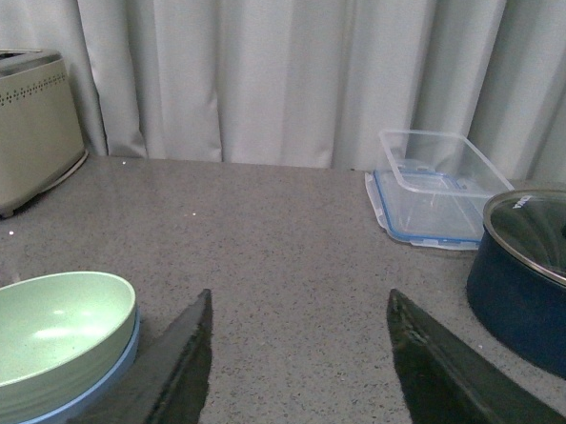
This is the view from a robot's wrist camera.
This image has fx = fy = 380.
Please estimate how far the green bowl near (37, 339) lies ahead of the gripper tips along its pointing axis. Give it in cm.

14.1 cm.

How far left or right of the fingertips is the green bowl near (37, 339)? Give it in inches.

7.6 in left.

